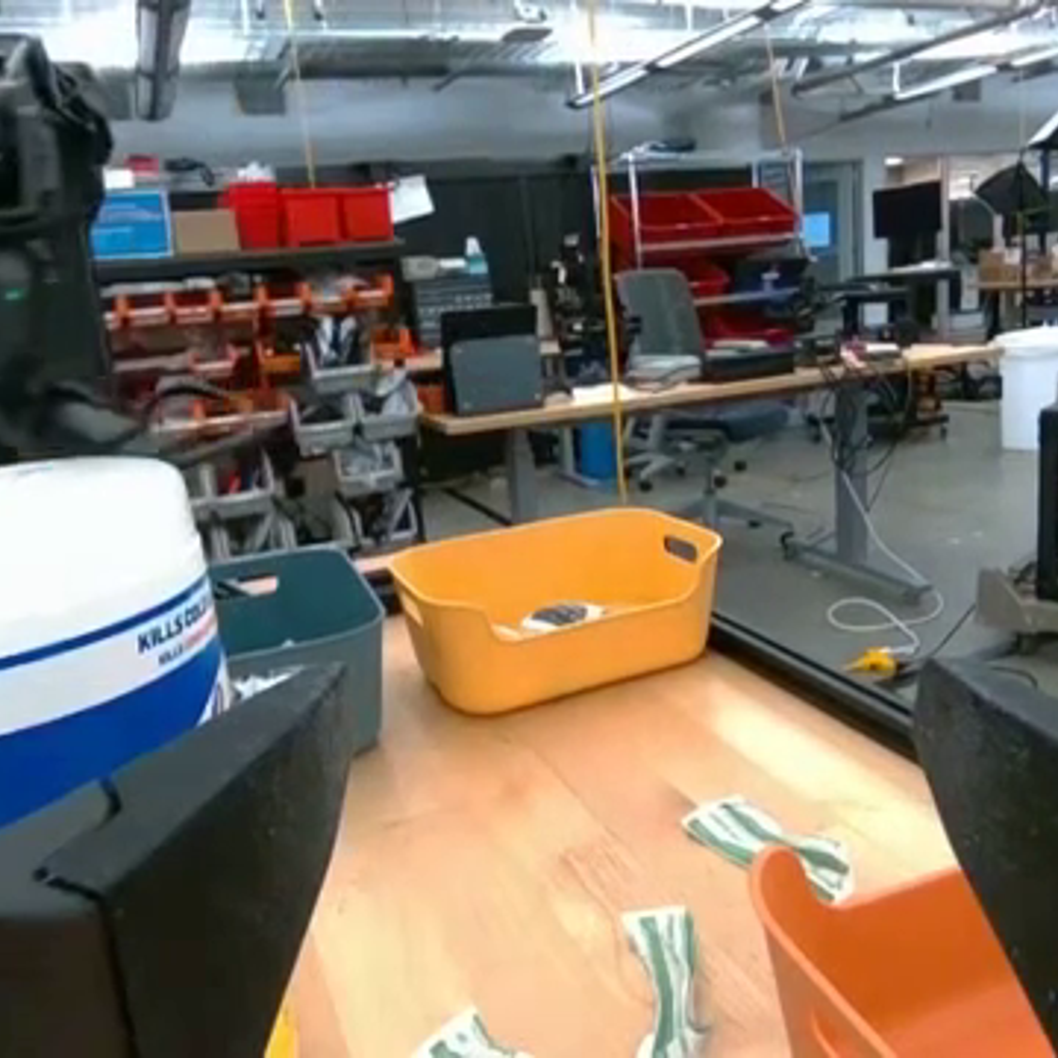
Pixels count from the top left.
### I need the width of the yellow bin @ x=624, y=559.
0.193 metres

### What's nearer the camera in this picture, the green-striped packet @ x=727, y=824 or the teal bin @ x=304, y=618?
the green-striped packet

### The teal bin @ x=304, y=618 to the yellow bin @ x=624, y=559, how far?
0.236 metres

